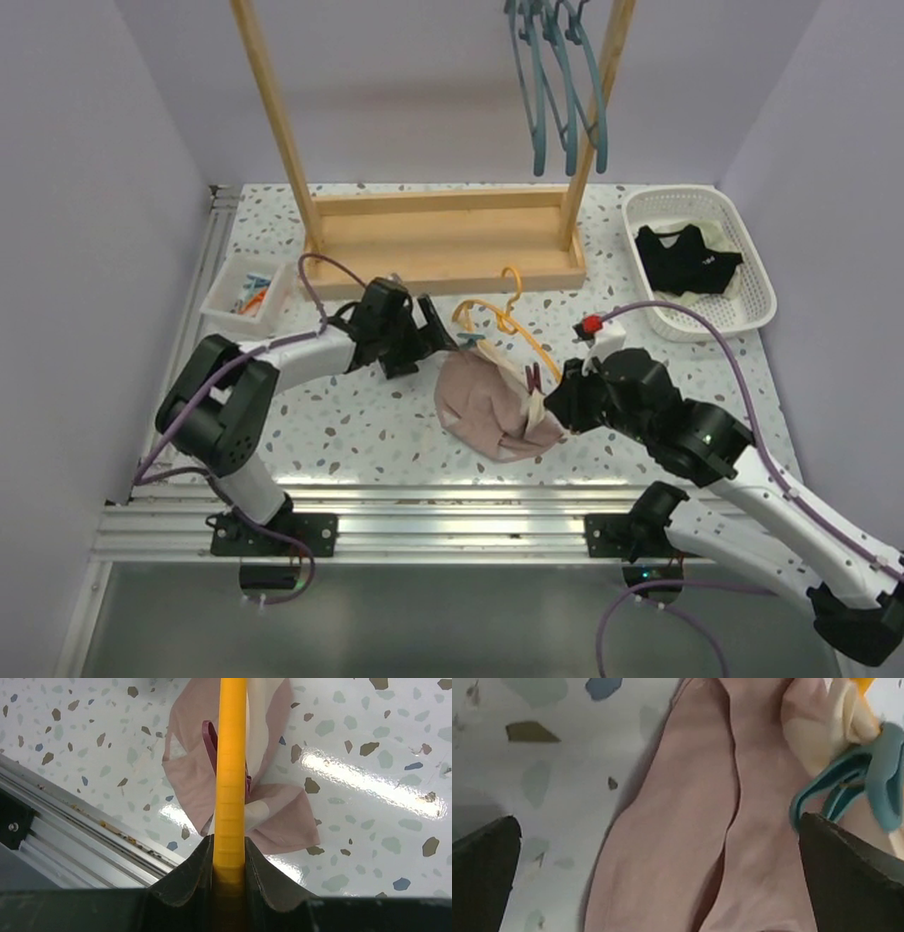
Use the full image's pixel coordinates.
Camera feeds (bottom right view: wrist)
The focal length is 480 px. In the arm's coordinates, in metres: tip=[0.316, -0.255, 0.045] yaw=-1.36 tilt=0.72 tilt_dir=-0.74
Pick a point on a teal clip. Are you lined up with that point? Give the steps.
Teal clip: at (861, 783)
Going straight down, the gripper lands at: (607, 777)
Gap right in the picture ≈ 0.059 m
Gap up in the picture ≈ 0.008 m
Picture right, in the arm's axes = (cos(yaw), sin(yaw)) = (cos(-1.36), sin(-1.36)) = (0.209, -0.978)
Picture up, in the arm's axes = (-sin(yaw), cos(yaw)) = (0.978, 0.209)
Move = gap right * picture right + gap up * picture up = 0.059 * (0.209, -0.978) + 0.008 * (0.978, 0.209) = (0.020, -0.056) m
New position = tip + move = (0.316, -0.255) + (0.020, -0.056) = (0.336, -0.311) m
Distance to move = sqrt(0.020^2 + (-0.056)^2) = 0.059 m
Lined up (within 0.02 m)? 0.059 >= 0.02, so no
